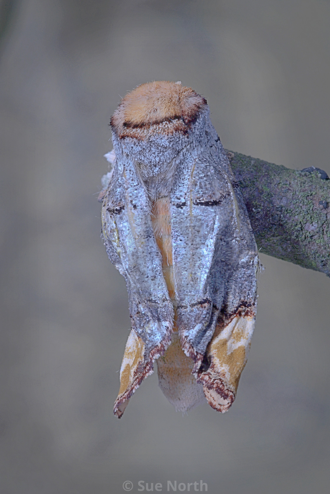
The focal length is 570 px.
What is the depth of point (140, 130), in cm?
5.1
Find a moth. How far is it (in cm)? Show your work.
Location: (180, 249)
Edge pixels: (160, 81), (197, 402)
Span in pixels = sqrt((197 - 160)^2 + (402 - 81)^2) = 323 px
Actual span: about 3.0 cm
Distance from the camera = focal length * actual span / span in pixels = 570 * 3.0 / 323 = 5.3 cm
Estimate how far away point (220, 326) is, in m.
0.054
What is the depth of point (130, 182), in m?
0.054
